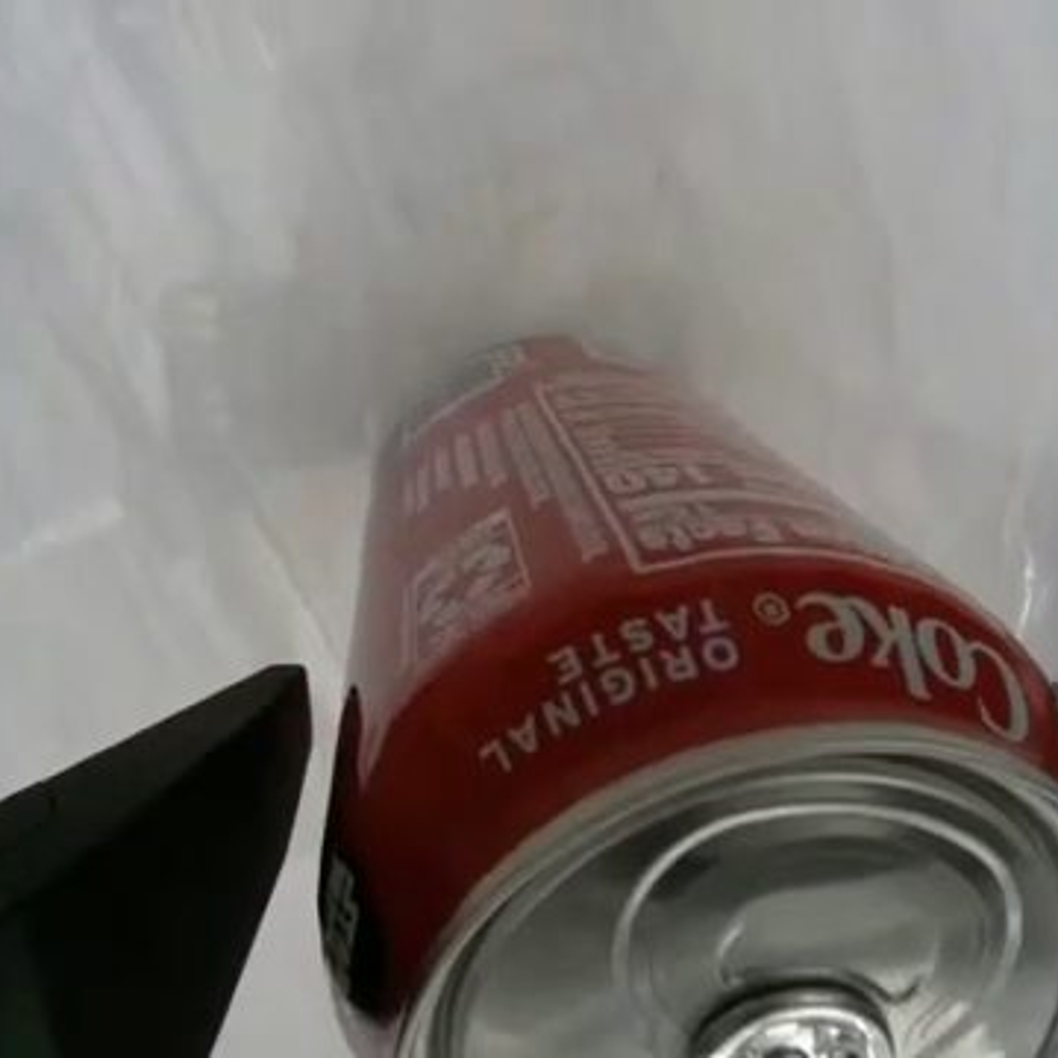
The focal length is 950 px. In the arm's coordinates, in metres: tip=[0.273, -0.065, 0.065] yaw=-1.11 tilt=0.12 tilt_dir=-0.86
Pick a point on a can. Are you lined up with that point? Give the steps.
Can: at (715, 836)
Going straight down, the gripper lands at: (630, 703)
Offset right in the image ≈ -0.003 m
Offset up in the image ≈ 0.013 m (as if seen from straight overhead; perspective puts the point's pixel below the landing spot)
Image right, in the arm's axes = (cos(yaw), sin(yaw)) = (cos(-1.11), sin(-1.11)) = (0.445, -0.896)
Image up, in the arm's axes = (-sin(yaw), cos(yaw)) = (0.896, 0.445)
Move = offset right * image right + offset up * image up = -0.003 * (0.445, -0.896) + 0.013 * (0.896, 0.445) = (0.010, 0.008) m
Target = tip + move = (0.273, -0.065) + (0.010, 0.008) = (0.283, -0.057) m
Length of the move = sqrt(0.010^2 + 0.008^2) = 0.013 m
Lined up (within 0.02 m)? 0.013 < 0.02, so yes
